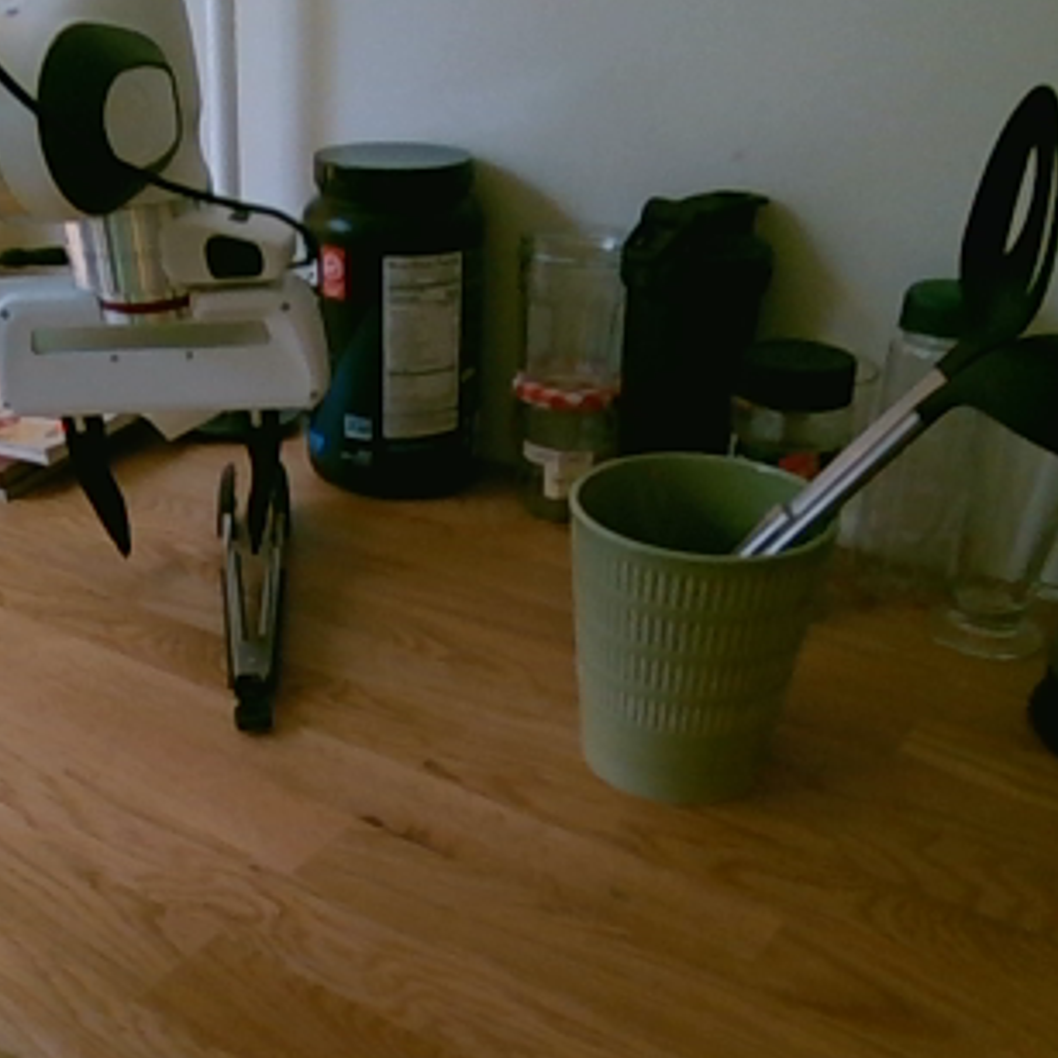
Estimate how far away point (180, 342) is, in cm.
78.5
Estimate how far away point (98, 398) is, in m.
0.804
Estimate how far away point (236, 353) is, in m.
0.783
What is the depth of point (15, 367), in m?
0.799
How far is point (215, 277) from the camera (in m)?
0.746
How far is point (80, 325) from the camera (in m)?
0.785
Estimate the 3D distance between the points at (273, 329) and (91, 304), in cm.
10.6
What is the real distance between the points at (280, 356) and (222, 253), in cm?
6.9
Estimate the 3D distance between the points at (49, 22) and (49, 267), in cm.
17.8
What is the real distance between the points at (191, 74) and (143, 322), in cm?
13.6
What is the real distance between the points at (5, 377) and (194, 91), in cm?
19.9
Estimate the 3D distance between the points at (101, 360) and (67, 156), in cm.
17.8
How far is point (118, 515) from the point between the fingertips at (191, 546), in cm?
5.0
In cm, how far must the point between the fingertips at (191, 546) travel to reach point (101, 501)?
6.3
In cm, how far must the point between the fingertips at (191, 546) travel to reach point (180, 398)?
10.7
